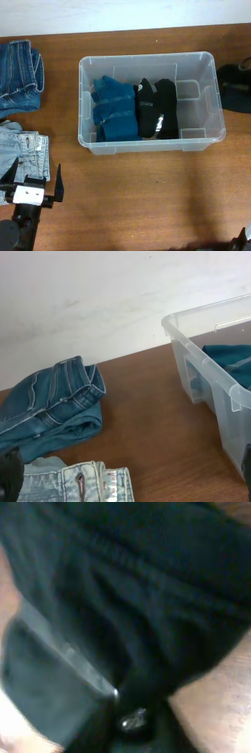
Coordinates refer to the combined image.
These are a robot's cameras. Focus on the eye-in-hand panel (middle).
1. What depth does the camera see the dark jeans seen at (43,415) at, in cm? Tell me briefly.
The dark jeans seen at (43,415) has a depth from the camera of 36.4 centimeters.
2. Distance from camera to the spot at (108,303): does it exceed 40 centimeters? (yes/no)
Yes.
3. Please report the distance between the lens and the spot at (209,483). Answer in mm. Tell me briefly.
From where the picture was taken, the spot at (209,483) is about 254 millimeters away.
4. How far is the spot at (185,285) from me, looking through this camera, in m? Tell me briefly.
The spot at (185,285) has a depth from the camera of 0.573 meters.
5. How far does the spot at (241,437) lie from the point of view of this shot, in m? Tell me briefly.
Looking through the camera, the spot at (241,437) is about 0.221 meters away.
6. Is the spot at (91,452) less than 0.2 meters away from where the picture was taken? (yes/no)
No.
